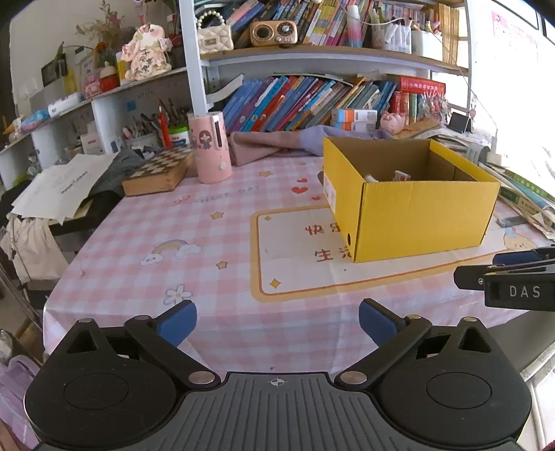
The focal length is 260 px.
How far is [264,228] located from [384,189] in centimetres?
20.9

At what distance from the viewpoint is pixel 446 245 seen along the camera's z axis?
13.00 inches

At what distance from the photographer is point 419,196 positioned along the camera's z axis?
0.279m

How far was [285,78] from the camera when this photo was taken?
0.709 m

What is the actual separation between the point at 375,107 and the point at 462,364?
90.7 cm

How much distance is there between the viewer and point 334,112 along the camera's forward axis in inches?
28.81

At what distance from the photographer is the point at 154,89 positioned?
2.786ft

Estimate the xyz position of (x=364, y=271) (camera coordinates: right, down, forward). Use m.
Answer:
(0.112, 0.042, 0.325)

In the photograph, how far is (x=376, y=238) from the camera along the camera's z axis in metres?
0.315

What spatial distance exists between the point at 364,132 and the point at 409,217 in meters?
0.574

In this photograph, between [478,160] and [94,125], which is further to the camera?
[94,125]

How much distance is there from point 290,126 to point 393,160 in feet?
1.452

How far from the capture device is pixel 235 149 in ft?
2.182

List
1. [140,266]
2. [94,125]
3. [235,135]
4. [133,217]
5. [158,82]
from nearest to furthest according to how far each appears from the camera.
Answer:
1. [140,266]
2. [133,217]
3. [235,135]
4. [94,125]
5. [158,82]

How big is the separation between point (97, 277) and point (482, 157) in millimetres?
912

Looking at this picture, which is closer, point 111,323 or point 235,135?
point 111,323

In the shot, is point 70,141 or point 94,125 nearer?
point 94,125

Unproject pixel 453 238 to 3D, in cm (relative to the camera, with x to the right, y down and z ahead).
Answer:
(26.1, -0.1, 32.4)

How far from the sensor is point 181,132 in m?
0.773

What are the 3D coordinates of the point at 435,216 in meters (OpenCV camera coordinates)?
(0.207, -0.030, 0.298)

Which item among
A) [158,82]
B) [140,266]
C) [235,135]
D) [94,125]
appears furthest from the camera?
[158,82]

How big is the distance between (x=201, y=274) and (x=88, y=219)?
421 mm

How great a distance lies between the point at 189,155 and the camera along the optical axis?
0.680 meters
